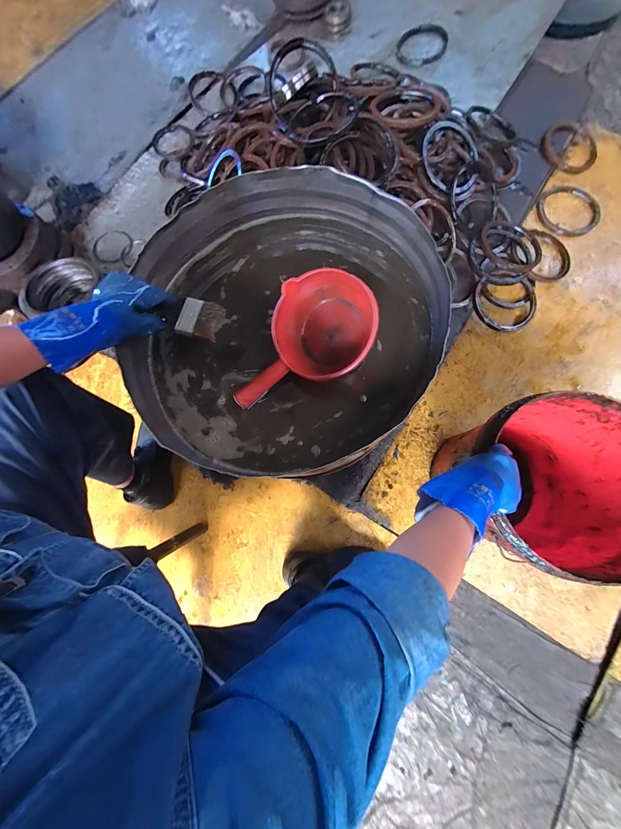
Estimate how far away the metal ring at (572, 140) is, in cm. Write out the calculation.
Edge pixels: (539, 147), (597, 147)
Actual size ≈ 20.8 cm
Size in pixels = 597 - 539 = 58 px
Focal length ≈ 290 px
Depth = focal length · actual size / size in pixels = 290 · 20.8 / 58 = 104.0 cm
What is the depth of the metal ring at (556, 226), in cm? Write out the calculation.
Edge pixels: (536, 211), (601, 211)
Actual size ≈ 22.3 cm
Size in pixels = 601 - 536 = 65 px
Depth = focal length · actual size / size in pixels = 290 · 22.3 / 65 = 99.5 cm
